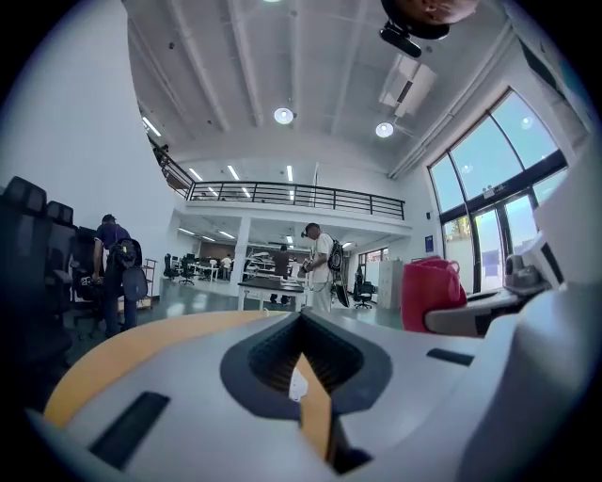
[INFO] camera depth of the point at (x=220, y=176) (metres): 4.39
[INFO] camera-to-point at (x=386, y=272) distance (metres): 4.28
[INFO] lens-to-point at (x=289, y=127) distance (metres): 3.70
[INFO] the point at (x=327, y=151) distance from viewpoint (metres): 3.86
[INFO] the point at (x=412, y=226) / the point at (x=327, y=151) distance (metres): 3.45
